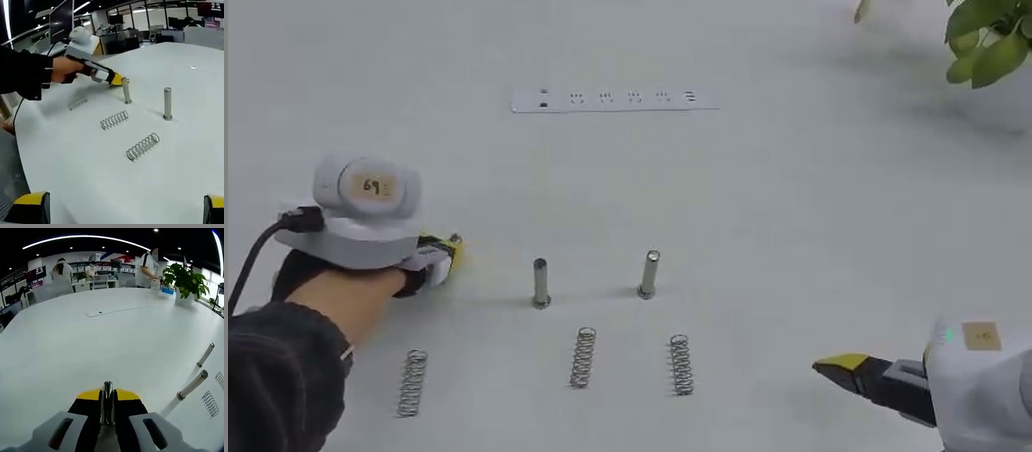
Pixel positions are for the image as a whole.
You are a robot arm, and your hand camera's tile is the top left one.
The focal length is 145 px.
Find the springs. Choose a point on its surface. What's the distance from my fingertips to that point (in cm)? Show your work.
Where the fingertips would meet: at (127, 199), depth ≈ 12.5 cm
Springs: at (114, 120), depth ≈ 27.5 cm
Forward = object depth - fingertip depth = 27.5 - 12.5 = 15.0 cm
Right of the fingertips ≈ -2.3 cm
Down from the fingertips ≈ -8.8 cm
Distance = √(forward² + right² + down²) = √(15.0² + (-2.3)² + (-8.8)²) = 17.5 cm
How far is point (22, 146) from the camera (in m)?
0.27
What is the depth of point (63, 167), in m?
0.21
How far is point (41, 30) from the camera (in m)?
3.81
